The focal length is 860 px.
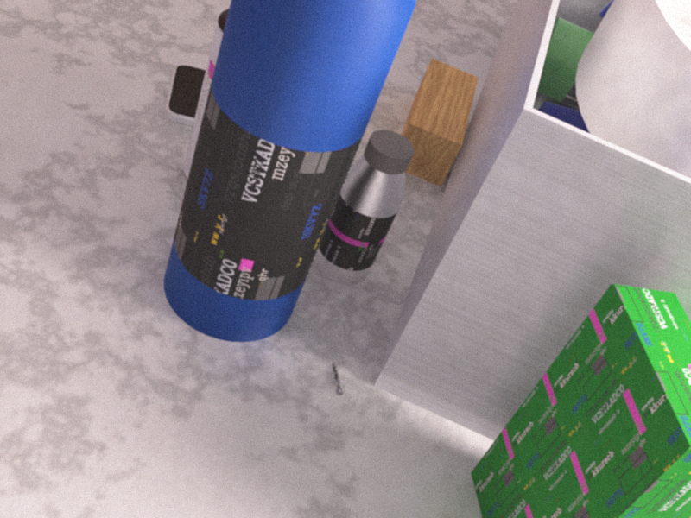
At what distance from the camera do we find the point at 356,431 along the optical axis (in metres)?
0.520

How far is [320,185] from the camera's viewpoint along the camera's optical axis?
0.464 meters

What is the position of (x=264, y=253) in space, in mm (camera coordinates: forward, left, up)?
(489, 46, 3)

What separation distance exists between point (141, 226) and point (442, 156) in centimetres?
26.2

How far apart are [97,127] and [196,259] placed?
0.660 ft

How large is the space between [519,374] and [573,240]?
0.338 ft

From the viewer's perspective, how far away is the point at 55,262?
54.2 cm

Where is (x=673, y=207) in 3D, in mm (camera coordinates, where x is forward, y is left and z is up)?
(416, -159, 25)

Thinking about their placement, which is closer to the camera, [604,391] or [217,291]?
[604,391]

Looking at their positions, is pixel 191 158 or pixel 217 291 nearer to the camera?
pixel 217 291

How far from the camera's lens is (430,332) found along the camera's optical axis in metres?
0.509

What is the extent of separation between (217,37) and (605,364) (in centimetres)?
32.1

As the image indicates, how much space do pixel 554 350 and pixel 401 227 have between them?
21.5 centimetres

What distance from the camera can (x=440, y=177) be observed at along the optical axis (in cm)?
72.8

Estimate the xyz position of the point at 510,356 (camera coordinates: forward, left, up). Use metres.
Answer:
(0.502, -0.097, -0.057)

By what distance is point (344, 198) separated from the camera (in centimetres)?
56.9

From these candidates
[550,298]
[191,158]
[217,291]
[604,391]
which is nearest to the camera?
[604,391]

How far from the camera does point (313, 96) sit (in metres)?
0.417

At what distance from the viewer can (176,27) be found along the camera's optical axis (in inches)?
30.89

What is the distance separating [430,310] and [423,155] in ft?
0.817

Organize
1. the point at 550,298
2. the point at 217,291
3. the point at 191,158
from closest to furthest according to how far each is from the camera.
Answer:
the point at 550,298 → the point at 217,291 → the point at 191,158

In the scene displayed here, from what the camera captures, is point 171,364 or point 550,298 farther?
point 171,364

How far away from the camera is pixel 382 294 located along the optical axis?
0.614 metres
